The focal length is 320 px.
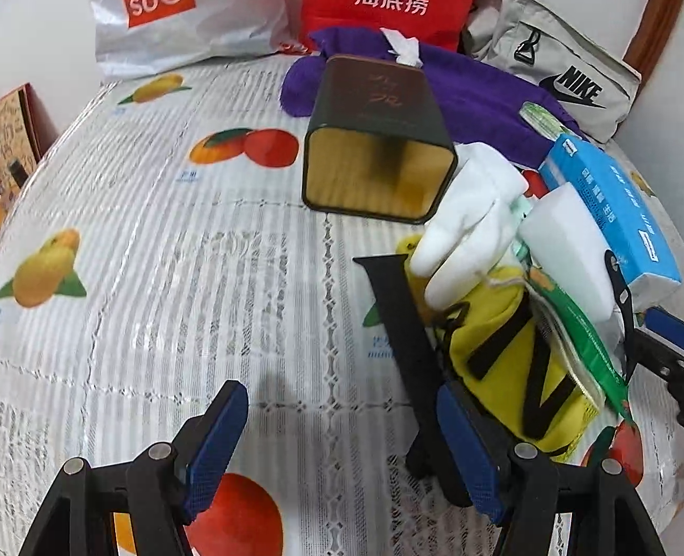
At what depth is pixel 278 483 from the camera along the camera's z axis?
0.11 meters

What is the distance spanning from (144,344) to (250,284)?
63 millimetres

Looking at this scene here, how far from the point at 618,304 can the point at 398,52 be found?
0.37 meters

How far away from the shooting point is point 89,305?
0.14 m

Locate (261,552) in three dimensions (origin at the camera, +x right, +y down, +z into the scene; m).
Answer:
(-0.034, 0.112, 0.095)

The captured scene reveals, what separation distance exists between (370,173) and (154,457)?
16.1 cm

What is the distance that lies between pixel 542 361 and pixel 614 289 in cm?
8.4

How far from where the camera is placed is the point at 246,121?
243 mm

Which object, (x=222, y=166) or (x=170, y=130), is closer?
(x=222, y=166)

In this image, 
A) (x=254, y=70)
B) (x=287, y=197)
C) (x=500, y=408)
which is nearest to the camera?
(x=500, y=408)

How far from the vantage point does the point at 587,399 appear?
11.9 cm

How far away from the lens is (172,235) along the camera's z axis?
0.569ft

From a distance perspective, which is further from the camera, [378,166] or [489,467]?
[378,166]

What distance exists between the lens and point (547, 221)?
16.0cm

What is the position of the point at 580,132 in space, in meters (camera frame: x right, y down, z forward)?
(0.306, -0.196, 0.303)

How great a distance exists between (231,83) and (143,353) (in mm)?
285

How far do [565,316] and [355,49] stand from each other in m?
0.39

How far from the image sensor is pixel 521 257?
0.17 metres

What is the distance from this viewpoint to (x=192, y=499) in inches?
2.27

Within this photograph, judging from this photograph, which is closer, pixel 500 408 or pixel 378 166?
pixel 500 408

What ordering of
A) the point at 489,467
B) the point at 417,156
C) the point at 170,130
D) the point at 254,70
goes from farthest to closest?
the point at 254,70
the point at 170,130
the point at 417,156
the point at 489,467

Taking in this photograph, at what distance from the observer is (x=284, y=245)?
0.587 feet

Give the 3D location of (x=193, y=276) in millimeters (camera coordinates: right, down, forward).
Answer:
(-79, -2, 161)
